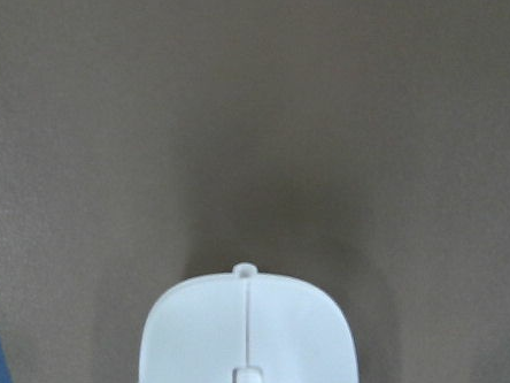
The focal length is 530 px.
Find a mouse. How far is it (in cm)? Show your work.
Location: (248, 366)
Edge pixels: (139, 360), (356, 360)
Size in the image = 356 - 139 = 217 px
Physical size: about 5.7 cm
Depth = focal length * physical size / size in the image = 530 * 5.7 / 217 = 13.9 cm
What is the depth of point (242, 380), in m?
0.135
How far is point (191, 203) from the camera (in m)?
0.145
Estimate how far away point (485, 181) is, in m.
0.137
